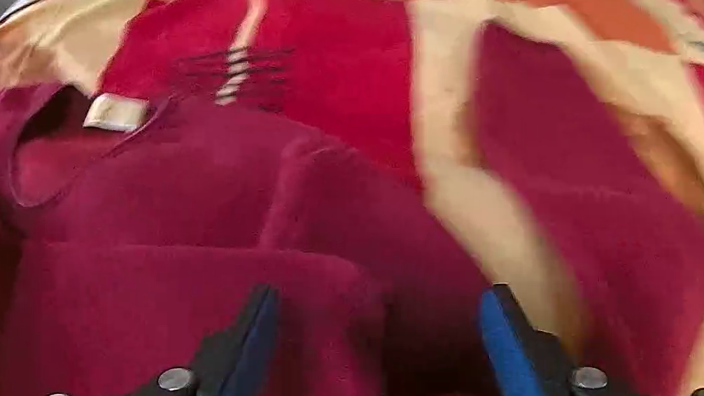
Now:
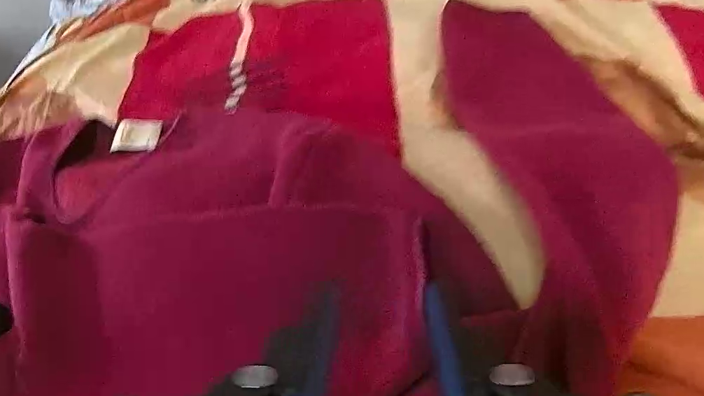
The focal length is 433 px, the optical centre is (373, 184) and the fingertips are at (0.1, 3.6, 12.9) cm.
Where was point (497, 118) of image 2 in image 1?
[526, 162]
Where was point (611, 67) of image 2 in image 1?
[641, 122]
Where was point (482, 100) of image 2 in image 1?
[511, 139]
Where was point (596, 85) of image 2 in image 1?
[626, 139]
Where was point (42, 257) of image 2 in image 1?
out of view
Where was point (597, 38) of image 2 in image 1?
[628, 89]
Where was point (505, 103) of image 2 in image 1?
[534, 146]
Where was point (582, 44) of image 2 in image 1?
[613, 92]
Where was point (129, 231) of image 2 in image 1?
[91, 233]
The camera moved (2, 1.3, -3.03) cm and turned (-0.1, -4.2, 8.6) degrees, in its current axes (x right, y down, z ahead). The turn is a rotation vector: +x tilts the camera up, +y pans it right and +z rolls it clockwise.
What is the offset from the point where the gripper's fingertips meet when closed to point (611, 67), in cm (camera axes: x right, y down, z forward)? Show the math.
Same point in image 1: (641, 122)
Lens distortion: too large to triangulate
Depth ≈ 26.5 cm
Right of the camera ≈ 16.9 cm
Down from the camera ≈ -8.3 cm
From the fingertips = (right, down, depth) - fingertips = (16.9, -8.3, 26.5) - (0.1, 3.6, 12.9) = (16.8, -11.9, 13.6) cm
Between the fingers? no
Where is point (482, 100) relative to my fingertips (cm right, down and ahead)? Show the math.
Same point in image 1: (511, 139)
Lens distortion: small
With the camera's turn undone = (511, 139) rotated by (0.1, 4.2, -8.6) degrees = (538, 114)
Shift in x = 538 - 482 = 56 px
Pixels from centre = 538 - 373 = 165 px
Depth = (focal length · move right - pixels from centre · move ahead) / shift = (433 · 2 - 165 · (-3.03)) / 56 = (866 - (-499.95)) / 56 = 1365.95 / 56 = 24.4 cm
Right of the camera ≈ 6.4 cm
Down from the camera ≈ -4.9 cm
From the fingertips = (right, down, depth) - fingertips = (6.4, -4.9, 24.4) - (0.1, 3.6, 12.9) = (6.3, -8.5, 11.5) cm
Between the fingers? no
